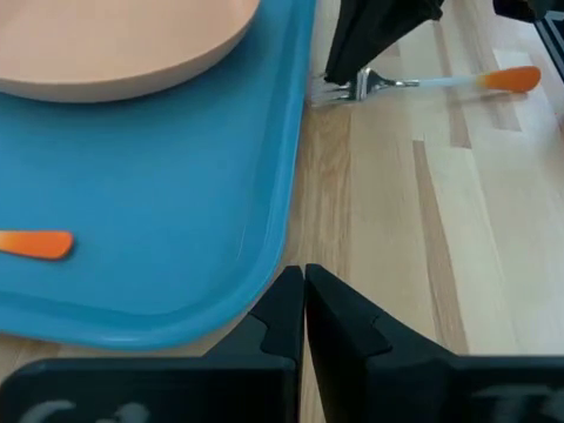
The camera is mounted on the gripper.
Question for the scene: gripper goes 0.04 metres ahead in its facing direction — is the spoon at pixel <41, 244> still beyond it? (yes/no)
yes
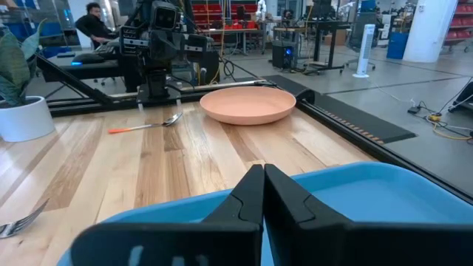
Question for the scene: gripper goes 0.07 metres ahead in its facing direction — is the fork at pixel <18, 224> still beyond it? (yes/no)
yes
